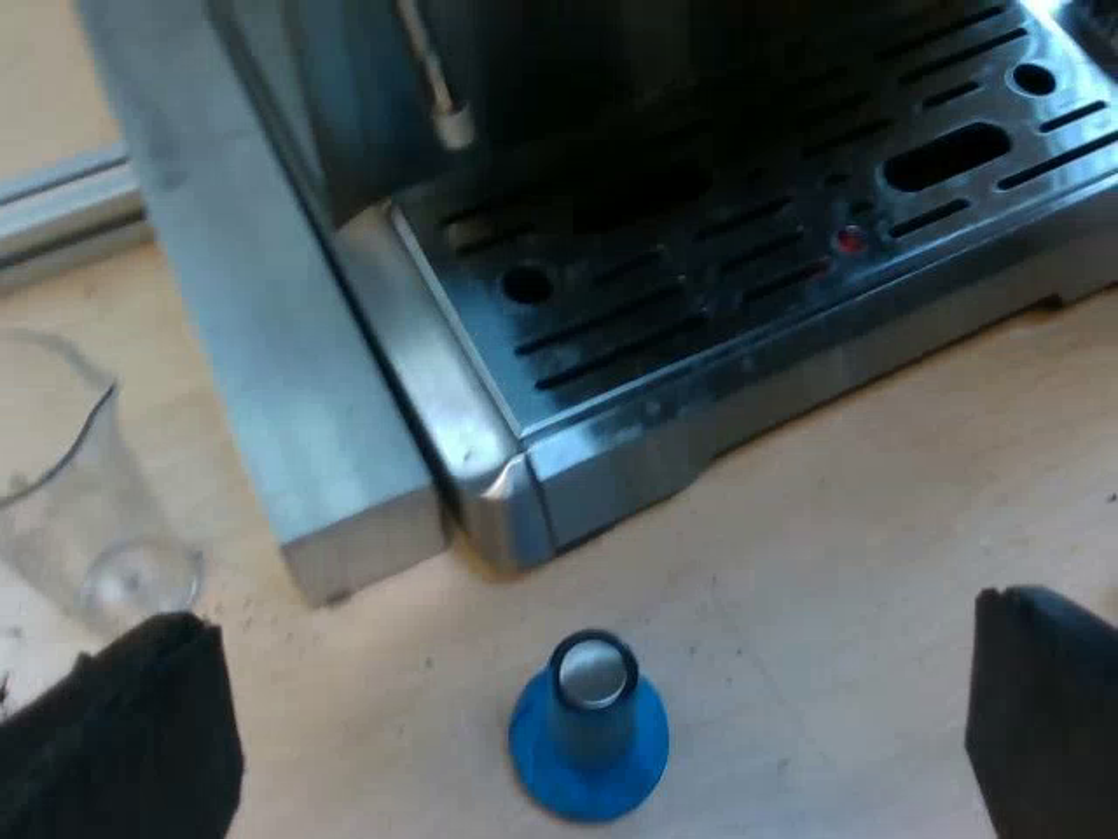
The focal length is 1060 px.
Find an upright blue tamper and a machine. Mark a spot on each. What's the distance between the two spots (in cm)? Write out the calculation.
Upright blue tamper: pixel (591, 726), depth: about 28.5 cm
Machine: pixel (734, 298), depth: about 36.2 cm
Offset across the image: about 13.6 cm
Depth offset = 36.2 - 28.5 = 7.7 cm
Distance = sqrt(offset across the image^2 + depth offset^2) = sqrt(13.6^2 + 7.7^2) = 15.6 cm
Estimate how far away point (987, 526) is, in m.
0.384
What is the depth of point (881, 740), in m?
0.344
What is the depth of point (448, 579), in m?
0.370
